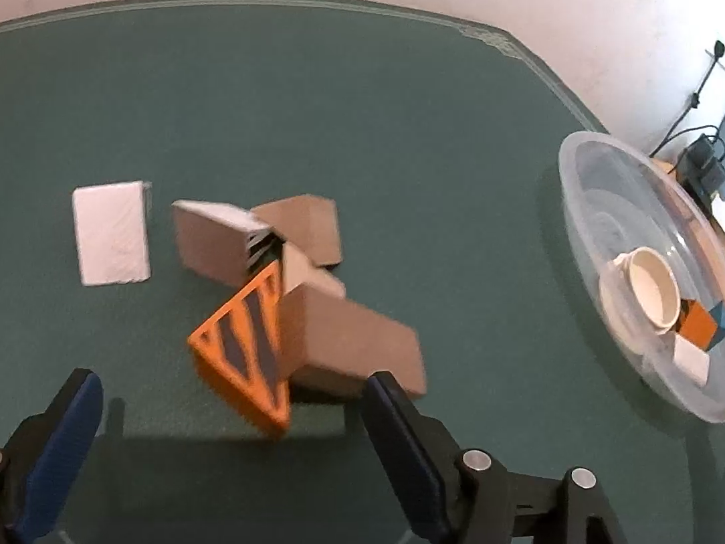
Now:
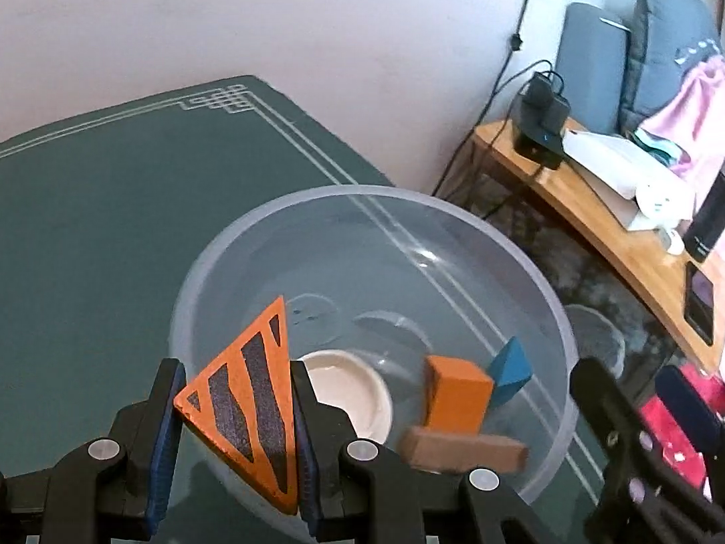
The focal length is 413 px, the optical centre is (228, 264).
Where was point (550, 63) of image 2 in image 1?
[716, 131]
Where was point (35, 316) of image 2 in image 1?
[383, 141]
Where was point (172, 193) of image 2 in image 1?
[481, 94]
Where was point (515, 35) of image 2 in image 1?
[695, 94]
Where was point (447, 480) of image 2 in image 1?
on the gripper
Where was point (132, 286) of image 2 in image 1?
[477, 152]
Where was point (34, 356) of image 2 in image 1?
[394, 177]
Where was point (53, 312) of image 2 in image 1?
[403, 145]
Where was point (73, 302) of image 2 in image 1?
[424, 144]
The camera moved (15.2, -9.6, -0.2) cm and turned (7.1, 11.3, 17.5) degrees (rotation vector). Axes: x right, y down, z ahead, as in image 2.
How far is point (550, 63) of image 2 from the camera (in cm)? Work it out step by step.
Same point in image 1: (716, 131)
Lens distortion: too large to triangulate
Depth ≈ 63.5 cm
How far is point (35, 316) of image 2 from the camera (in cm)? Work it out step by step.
Same point in image 1: (383, 141)
Lens distortion: too large to triangulate
Depth ≈ 24.9 cm
